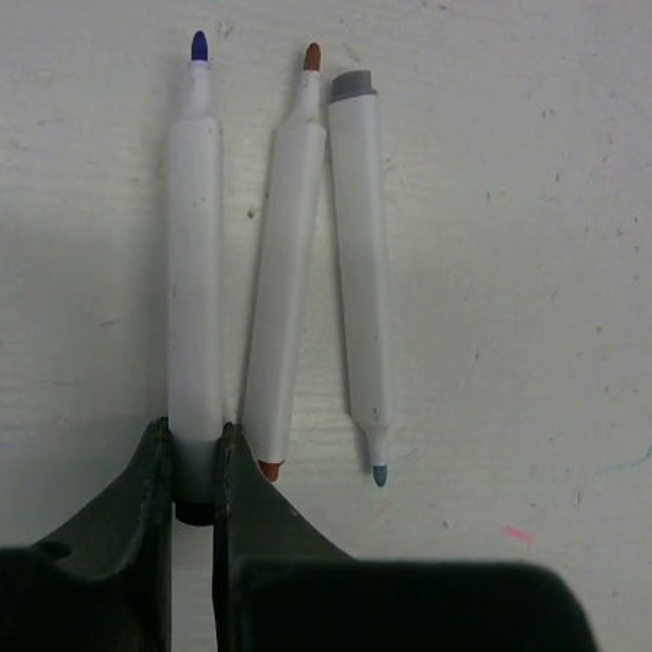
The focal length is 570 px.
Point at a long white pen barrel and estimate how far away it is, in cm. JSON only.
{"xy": [355, 125], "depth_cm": 14.1}
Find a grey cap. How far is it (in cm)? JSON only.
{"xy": [352, 84], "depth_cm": 14.0}
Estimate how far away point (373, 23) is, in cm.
14.7
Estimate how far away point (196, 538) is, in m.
0.16
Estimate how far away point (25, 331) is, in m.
0.14
